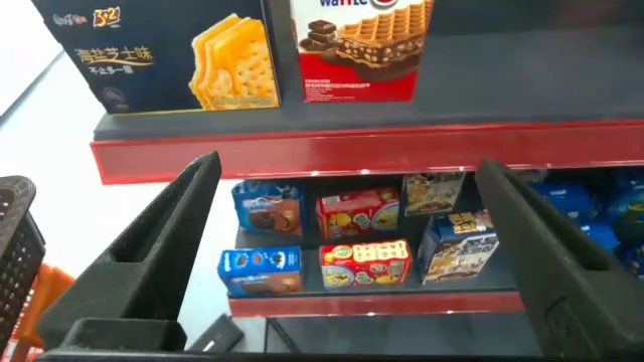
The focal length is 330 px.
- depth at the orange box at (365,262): 0.521 meters.
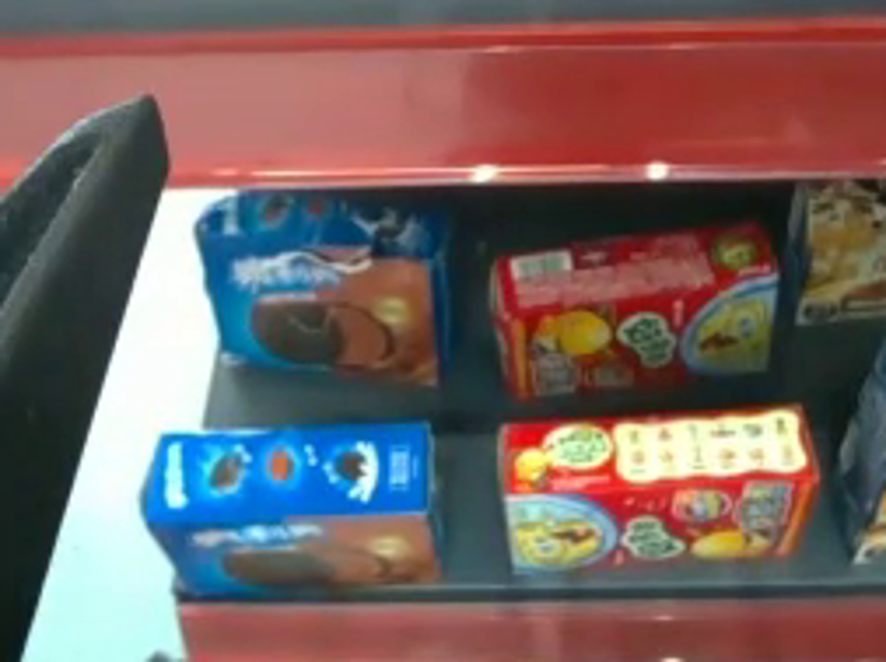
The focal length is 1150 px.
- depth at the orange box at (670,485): 0.520 meters.
